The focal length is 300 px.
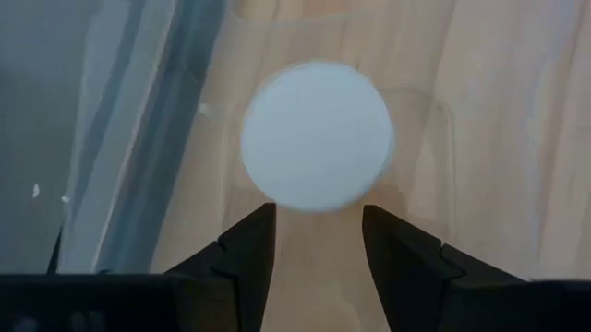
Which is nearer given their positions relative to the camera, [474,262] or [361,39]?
[474,262]

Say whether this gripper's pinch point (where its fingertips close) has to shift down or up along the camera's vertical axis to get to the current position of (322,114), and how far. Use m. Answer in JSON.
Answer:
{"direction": "up", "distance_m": 0.033}

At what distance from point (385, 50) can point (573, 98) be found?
0.085m

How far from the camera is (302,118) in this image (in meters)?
0.077

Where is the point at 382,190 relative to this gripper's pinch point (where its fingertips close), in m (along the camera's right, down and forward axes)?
(0.030, -0.009, 0.031)

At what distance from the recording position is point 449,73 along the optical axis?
142 mm

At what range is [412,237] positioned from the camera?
78 millimetres

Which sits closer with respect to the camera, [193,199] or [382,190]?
[382,190]

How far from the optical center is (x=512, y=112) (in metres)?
0.135

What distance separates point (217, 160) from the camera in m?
0.162

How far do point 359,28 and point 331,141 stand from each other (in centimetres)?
10.6

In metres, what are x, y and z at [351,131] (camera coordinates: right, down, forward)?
(0.013, -0.009, 0.075)

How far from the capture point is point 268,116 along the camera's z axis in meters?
0.078

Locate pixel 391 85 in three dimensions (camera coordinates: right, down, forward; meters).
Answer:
(0.046, -0.041, 0.147)

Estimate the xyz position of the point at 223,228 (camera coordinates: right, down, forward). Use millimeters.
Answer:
(-39, 31, 156)

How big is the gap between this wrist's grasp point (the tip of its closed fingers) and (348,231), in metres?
0.037

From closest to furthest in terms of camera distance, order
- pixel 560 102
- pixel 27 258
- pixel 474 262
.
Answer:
1. pixel 474 262
2. pixel 560 102
3. pixel 27 258

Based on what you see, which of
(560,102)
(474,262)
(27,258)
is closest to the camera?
(474,262)

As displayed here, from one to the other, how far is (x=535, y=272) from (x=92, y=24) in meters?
0.273

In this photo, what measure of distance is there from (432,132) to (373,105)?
0.256 feet

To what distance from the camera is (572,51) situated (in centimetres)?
13.3

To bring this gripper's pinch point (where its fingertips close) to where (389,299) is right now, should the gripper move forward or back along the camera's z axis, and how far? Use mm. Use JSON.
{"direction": "back", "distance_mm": 25}

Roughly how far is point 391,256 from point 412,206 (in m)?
0.062

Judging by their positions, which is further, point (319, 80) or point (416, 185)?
point (416, 185)

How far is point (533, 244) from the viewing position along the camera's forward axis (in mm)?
126

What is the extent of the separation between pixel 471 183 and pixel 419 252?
83mm

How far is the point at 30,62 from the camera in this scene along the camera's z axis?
19.3 centimetres
